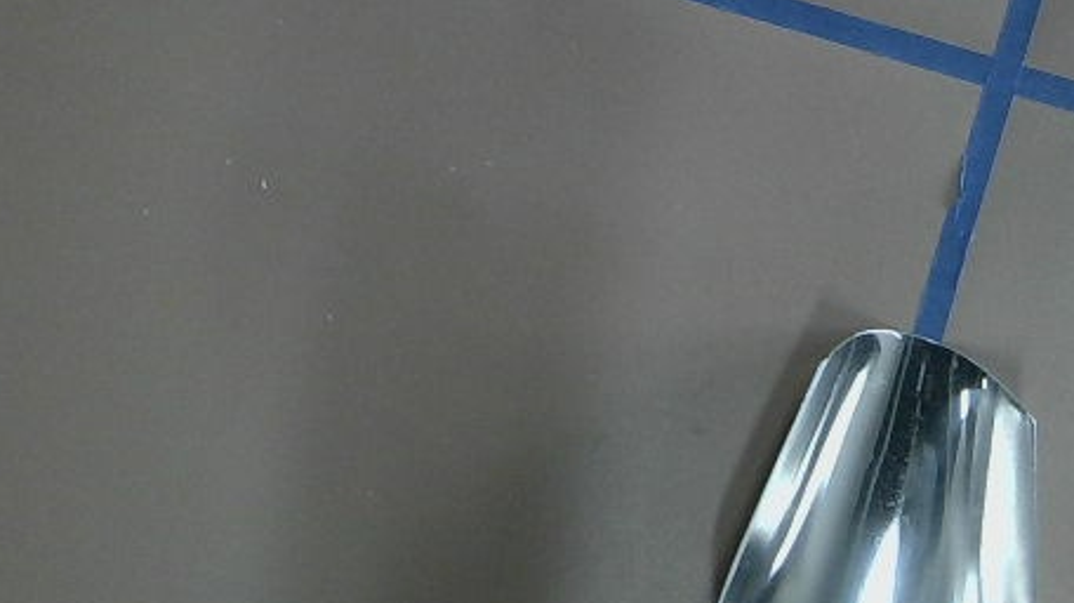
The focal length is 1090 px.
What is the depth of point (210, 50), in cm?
34.9
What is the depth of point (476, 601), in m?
0.347
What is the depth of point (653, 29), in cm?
35.2
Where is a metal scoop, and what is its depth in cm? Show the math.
Pixel: (879, 585)
Opposite edges: (752, 521), (1035, 521)
Apparent span = 1035 - 752 = 283 px
Real span ≈ 8.9 cm
Depth = focal length × real span / apparent span = 1090 × 8.9 / 283 = 34.3 cm
